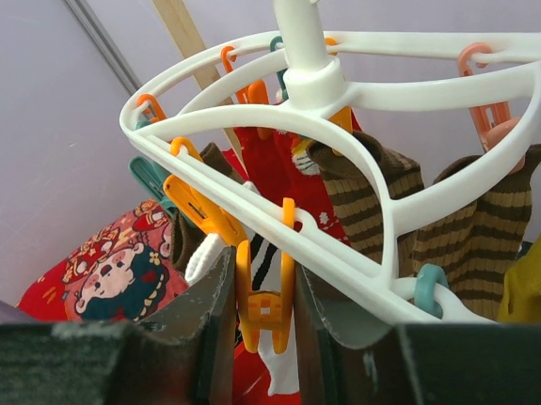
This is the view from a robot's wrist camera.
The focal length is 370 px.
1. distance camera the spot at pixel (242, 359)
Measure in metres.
Roughly 0.531 m.
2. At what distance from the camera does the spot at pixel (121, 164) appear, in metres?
Roughly 0.891 m.
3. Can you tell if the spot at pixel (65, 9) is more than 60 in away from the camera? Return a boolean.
False
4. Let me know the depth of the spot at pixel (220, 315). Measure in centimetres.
Roughly 8.6 cm.
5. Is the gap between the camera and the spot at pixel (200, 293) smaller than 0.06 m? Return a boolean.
False
